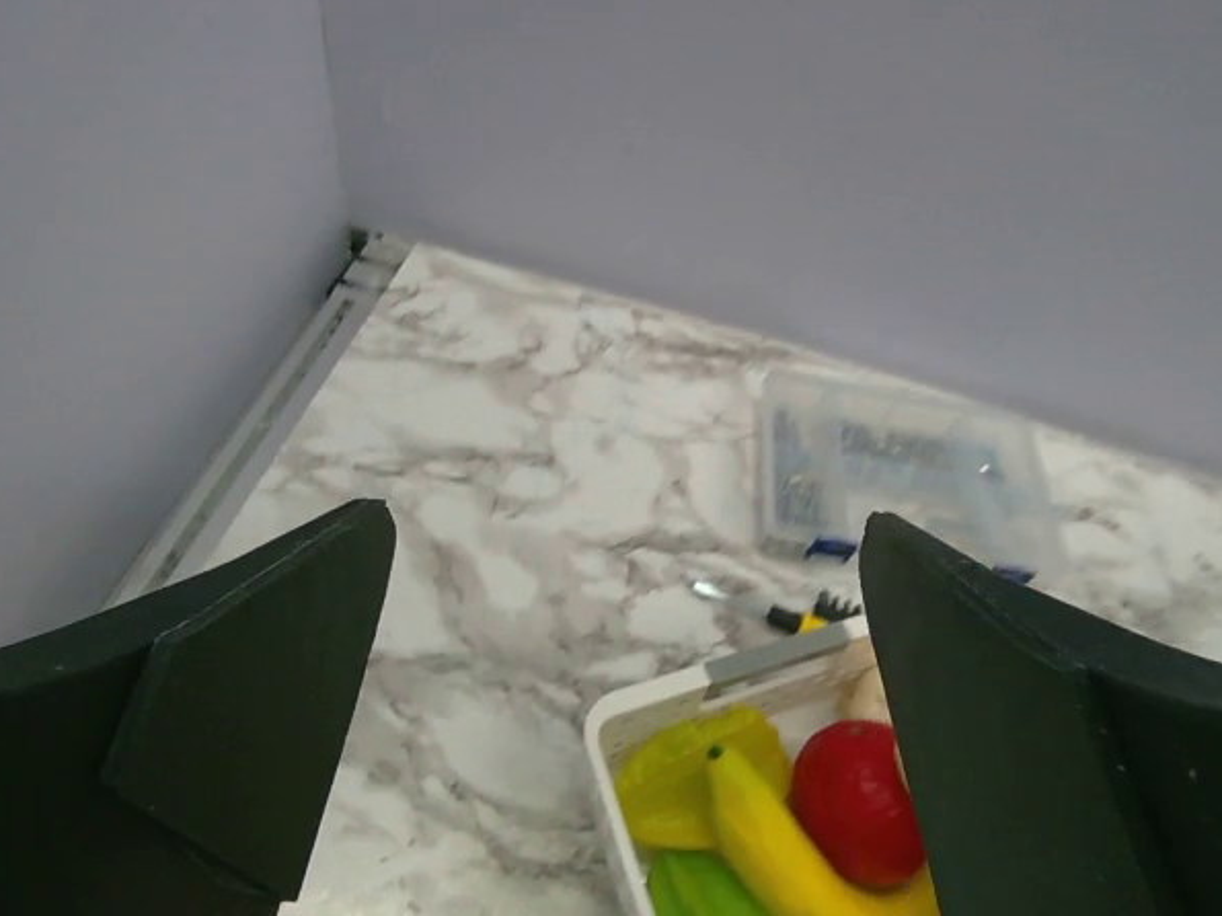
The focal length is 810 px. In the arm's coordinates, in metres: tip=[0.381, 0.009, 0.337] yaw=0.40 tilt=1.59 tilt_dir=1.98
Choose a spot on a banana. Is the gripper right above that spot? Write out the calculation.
Banana: pixel (767, 849)
Going straight down, the gripper lands at: (493, 894)
Offset right in the picture ≈ 0.112 m
Offset up in the picture ≈ 0.009 m
Picture right, in the arm's axes = (cos(yaw), sin(yaw)) = (cos(0.40), sin(0.40)) = (0.921, 0.389)
Picture up, in the arm's axes = (-sin(yaw), cos(yaw)) = (-0.389, 0.921)
Move = offset right × picture right + offset up × picture up = 0.112 × (0.921, 0.389) + 0.009 × (-0.389, 0.921) = (0.100, 0.052) m
New position = tip + move = (0.381, 0.009) + (0.100, 0.052) = (0.481, 0.061) m
Length of the move = √(0.100² + 0.052²) = 0.113 m
Lined up (within 0.02 m)? 0.113 ≥ 0.02, so no
